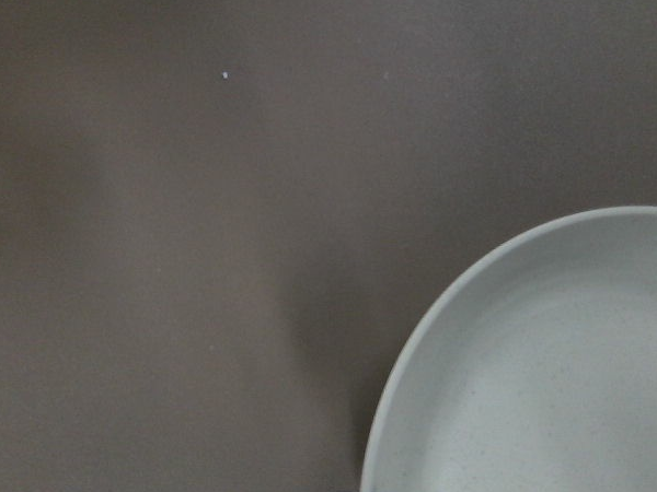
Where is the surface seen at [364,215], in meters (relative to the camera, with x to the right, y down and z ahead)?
(0.013, -0.011, 0.187)

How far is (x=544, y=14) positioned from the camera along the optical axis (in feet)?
0.673

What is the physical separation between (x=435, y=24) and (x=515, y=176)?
6.7 centimetres

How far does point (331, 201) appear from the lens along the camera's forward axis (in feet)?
0.614

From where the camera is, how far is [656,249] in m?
0.177

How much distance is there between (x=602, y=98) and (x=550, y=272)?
77 mm

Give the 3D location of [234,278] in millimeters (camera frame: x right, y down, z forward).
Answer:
(-33, 12, 181)

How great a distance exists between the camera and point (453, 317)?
177 millimetres

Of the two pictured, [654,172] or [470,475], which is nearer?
[470,475]

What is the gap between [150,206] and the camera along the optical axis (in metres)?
0.182

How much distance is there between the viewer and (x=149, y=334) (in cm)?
17.6

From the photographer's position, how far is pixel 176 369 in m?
0.175

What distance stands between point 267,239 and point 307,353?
1.69 inches

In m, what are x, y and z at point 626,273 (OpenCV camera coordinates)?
(0.107, 0.010, 0.182)

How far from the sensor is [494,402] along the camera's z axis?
17.8 cm

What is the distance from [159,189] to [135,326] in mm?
49

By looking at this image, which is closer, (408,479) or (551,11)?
(408,479)

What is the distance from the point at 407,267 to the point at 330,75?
7.8 centimetres

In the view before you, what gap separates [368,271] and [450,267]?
0.100ft

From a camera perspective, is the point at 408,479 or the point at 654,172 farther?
the point at 654,172

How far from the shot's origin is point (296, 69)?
19.4cm
